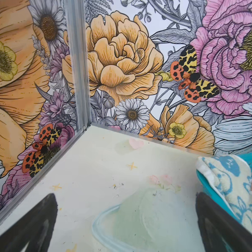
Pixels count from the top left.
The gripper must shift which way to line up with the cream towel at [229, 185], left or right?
right
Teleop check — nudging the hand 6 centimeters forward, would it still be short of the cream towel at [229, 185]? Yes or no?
yes
